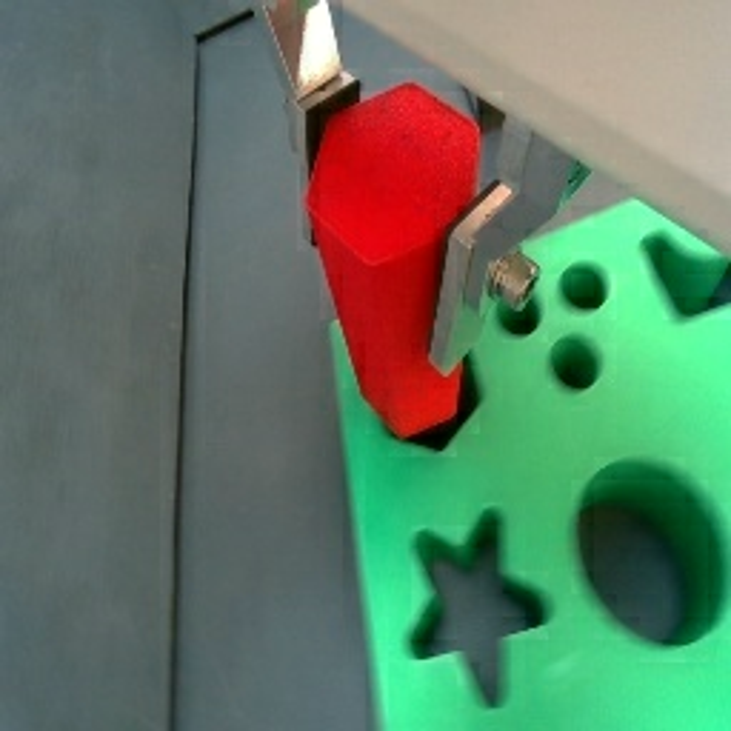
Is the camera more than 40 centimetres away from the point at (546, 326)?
no
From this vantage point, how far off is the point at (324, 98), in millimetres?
132 millimetres
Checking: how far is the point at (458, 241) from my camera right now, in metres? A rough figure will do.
0.11 metres
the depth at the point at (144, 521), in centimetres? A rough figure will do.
27 centimetres
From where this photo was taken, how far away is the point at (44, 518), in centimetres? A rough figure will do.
24 centimetres
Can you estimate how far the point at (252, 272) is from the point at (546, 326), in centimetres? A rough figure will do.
22 centimetres
